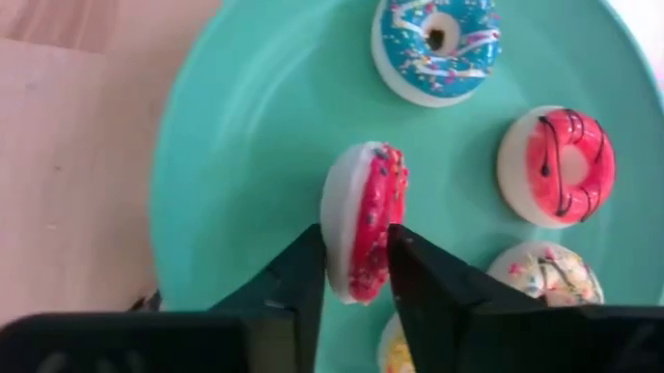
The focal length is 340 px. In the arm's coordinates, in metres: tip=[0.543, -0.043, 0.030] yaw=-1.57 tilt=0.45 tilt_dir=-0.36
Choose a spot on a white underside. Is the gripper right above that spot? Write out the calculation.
White underside: at (334, 224)
Going straight down, the gripper lands at: (362, 241)
Gap right in the picture ≈ -0.012 m
Gap up in the picture ≈ 0.006 m
Picture right, in the arm's axes = (cos(yaw), sin(yaw)) = (cos(-1.57), sin(-1.57)) = (0.001, -1.000)
Picture up, in the arm's axes = (-sin(yaw), cos(yaw)) = (1.000, 0.001)
Move = gap right × picture right + gap up × picture up = -0.012 × (0.001, -1.000) + 0.006 × (1.000, 0.001) = (0.006, 0.012) m
New position = tip + move = (0.543, -0.043) + (0.006, 0.012) = (0.549, -0.031) m
Length of the move = √(0.006² + 0.012²) = 0.013 m
Lined up (within 0.02 m)? 0.013 < 0.02, so yes
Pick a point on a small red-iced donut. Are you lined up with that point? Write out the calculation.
Small red-iced donut: at (364, 218)
Going straight down, the gripper lands at: (362, 241)
Gap right in the picture ≈ -0.004 m
Gap up in the picture ≈ 0.008 m
Picture right, in the arm's axes = (cos(yaw), sin(yaw)) = (cos(-1.57), sin(-1.57)) = (0.001, -1.000)
Picture up, in the arm's axes = (-sin(yaw), cos(yaw)) = (1.000, 0.001)
Move = gap right × picture right + gap up × picture up = -0.004 × (0.001, -1.000) + 0.008 × (1.000, 0.001) = (0.008, 0.004) m
New position = tip + move = (0.543, -0.043) + (0.008, 0.004) = (0.551, -0.039) m
Length of the move = √(0.008² + 0.004²) = 0.009 m
Lined up (within 0.02 m)? 0.009 < 0.02, so yes
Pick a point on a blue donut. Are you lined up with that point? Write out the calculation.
Blue donut: at (436, 42)
Going straight down, the gripper lands at: (362, 241)
Gap right in the picture ≈ 0.028 m
Gap up in the picture ≈ 0.069 m
Picture right, in the arm's axes = (cos(yaw), sin(yaw)) = (cos(-1.57), sin(-1.57)) = (0.001, -1.000)
Picture up, in the arm's axes = (-sin(yaw), cos(yaw)) = (1.000, 0.001)
Move = gap right × picture right + gap up × picture up = 0.028 × (0.001, -1.000) + 0.069 × (1.000, 0.001) = (0.069, -0.028) m
New position = tip + move = (0.543, -0.043) + (0.069, -0.028) = (0.612, -0.071) m
Length of the move = √(0.069² + (-0.028)²) = 0.074 m
Lined up (within 0.02 m)? 0.074 ≥ 0.02, so no
